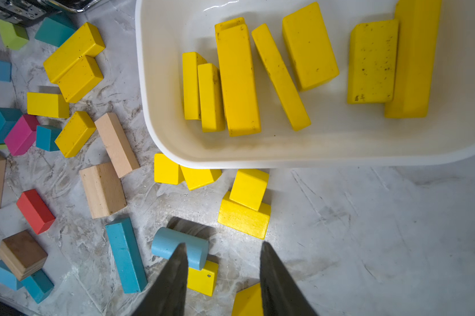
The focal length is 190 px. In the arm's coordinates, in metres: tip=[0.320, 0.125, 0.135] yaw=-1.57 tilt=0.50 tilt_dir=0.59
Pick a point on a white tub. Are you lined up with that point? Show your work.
White tub: at (144, 93)
Going straight down, the gripper lands at: (252, 197)
Gap right in the image ≈ -0.085 m
Gap up in the image ≈ 0.086 m
Image right, in the arm's axes = (cos(yaw), sin(yaw)) = (cos(-1.57), sin(-1.57)) = (0.001, -1.000)
Image up, in the arm's axes = (-sin(yaw), cos(yaw)) = (1.000, 0.001)
Move = gap right · image right + gap up · image up = -0.085 · (0.001, -1.000) + 0.086 · (1.000, 0.001) = (0.086, 0.085) m
Target = tip + move = (0.320, 0.125) + (0.086, 0.085) = (0.406, 0.210) m
Distance to move = √(0.086² + 0.085²) = 0.121 m
Lined up (within 0.02 m)? 0.121 ≥ 0.02, so no
